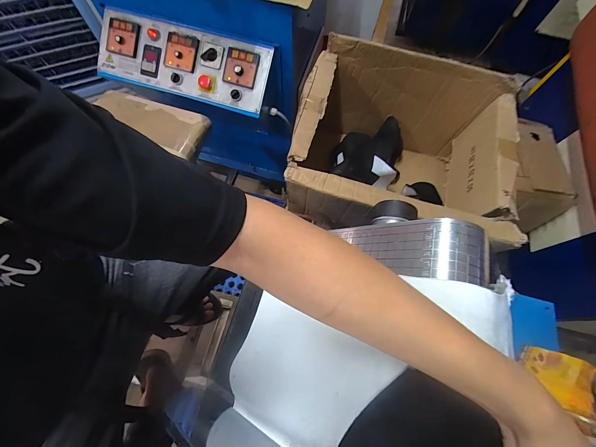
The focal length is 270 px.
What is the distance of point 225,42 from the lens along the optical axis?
77.7 cm

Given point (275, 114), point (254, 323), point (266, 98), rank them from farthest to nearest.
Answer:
1. point (266, 98)
2. point (275, 114)
3. point (254, 323)

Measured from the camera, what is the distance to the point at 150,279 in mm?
445

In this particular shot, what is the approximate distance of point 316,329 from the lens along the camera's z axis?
0.320 meters

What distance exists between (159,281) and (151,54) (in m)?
0.729

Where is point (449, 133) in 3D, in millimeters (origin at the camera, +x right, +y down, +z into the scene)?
(485, -287, 865)

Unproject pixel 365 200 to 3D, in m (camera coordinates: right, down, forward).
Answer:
(0.137, -0.048, 0.553)

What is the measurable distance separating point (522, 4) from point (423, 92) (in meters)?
1.677

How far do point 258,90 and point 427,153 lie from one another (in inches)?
24.23

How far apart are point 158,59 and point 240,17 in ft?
0.925

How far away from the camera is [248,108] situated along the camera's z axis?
80.3cm

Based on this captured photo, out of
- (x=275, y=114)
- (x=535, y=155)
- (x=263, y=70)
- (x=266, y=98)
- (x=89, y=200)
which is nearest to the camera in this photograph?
(x=89, y=200)

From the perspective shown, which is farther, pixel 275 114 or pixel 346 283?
pixel 275 114

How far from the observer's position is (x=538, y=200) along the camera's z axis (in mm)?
1022

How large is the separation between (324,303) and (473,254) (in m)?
0.171

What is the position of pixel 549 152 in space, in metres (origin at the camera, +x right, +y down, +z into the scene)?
(1.041, -0.295, 1.122)

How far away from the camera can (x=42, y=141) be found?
0.130 m

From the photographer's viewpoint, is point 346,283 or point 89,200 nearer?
point 89,200

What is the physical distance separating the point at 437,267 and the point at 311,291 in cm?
14.8

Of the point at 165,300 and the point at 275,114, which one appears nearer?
the point at 165,300

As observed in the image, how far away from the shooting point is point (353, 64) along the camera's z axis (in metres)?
0.732

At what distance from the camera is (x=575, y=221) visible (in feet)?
3.429

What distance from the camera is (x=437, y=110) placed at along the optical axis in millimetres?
805
